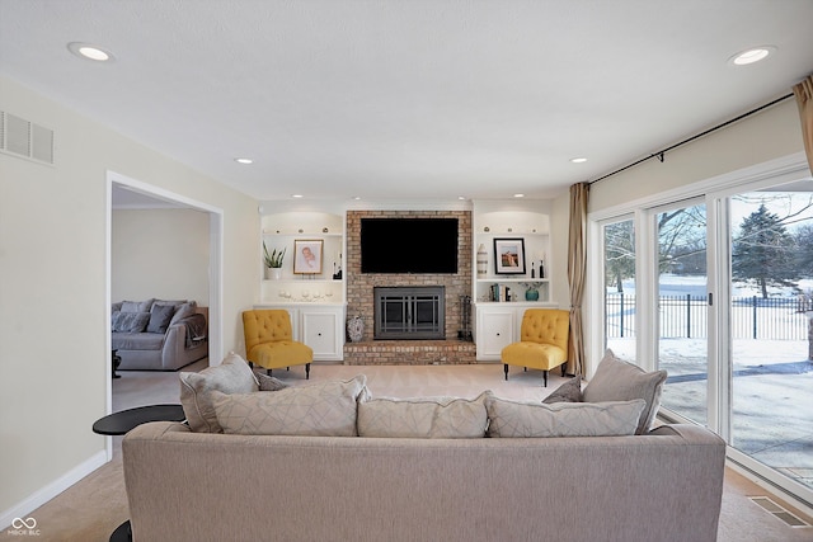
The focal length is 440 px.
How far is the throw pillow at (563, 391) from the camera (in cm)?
233.6
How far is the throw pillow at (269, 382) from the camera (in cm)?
236.5
